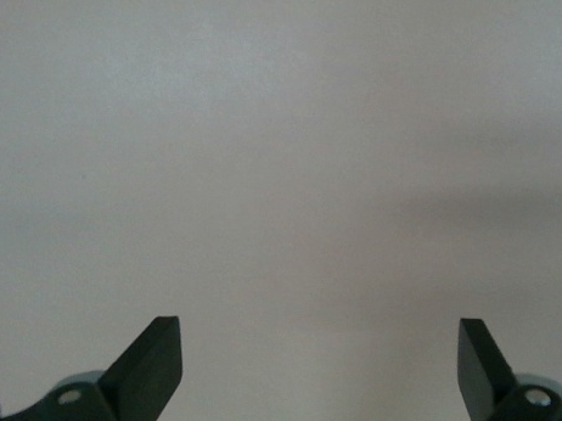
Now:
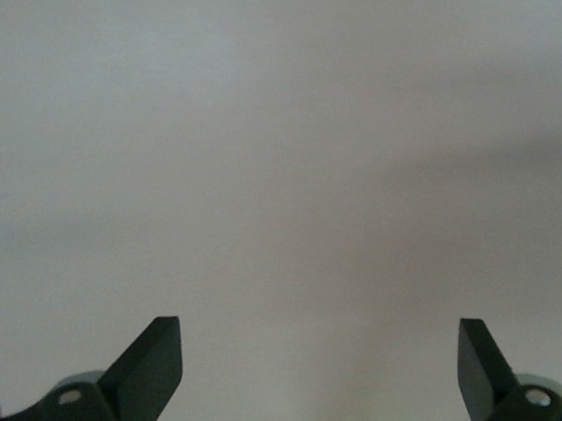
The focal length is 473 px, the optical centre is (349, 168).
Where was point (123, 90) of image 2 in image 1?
[208, 90]
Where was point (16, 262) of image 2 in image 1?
[80, 238]
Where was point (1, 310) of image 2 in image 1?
[58, 283]
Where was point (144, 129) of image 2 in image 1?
[221, 128]
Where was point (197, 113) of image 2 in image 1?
[272, 119]
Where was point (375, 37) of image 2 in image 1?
[444, 69]
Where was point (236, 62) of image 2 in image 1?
[315, 77]
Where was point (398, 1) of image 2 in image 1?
[469, 40]
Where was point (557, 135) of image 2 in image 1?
out of view
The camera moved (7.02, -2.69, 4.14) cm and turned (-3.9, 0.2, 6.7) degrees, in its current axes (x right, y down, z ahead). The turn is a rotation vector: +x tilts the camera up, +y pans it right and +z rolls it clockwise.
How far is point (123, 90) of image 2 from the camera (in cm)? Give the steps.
Match in image 1: (208, 90)
Lens distortion: small
Without the rotation = (208, 90) rotated by (3.9, -0.2, -6.7) degrees = (194, 74)
Disparity in x = 194 − 123 = 71 px
Pixels from centre = 194 − 349 = -155 px
Depth = (focal length × move right − pixels from centre × move ahead) ÷ disparity = (473 × 7.02 − (-155) × 4.14) ÷ 71 = (3320.46 − (-641.7)) ÷ 71 = 3962.16 ÷ 71 = 55.8 cm
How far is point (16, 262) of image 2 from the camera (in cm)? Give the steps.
Match in image 1: (80, 238)
Lens distortion: small
Without the rotation = (80, 238) rotated by (3.9, -0.2, -6.7) degrees = (89, 236)
Disparity in x = 89 − 16 = 73 px
Pixels from centre = 89 − 349 = -260 px
Depth = (focal length × move right − pixels from centre × move ahead) ÷ disparity = (473 × 7.02 − (-260) × 4.14) ÷ 73 = (3320.46 − (-1076.4)) ÷ 73 = 4396.86 ÷ 73 = 60.2 cm
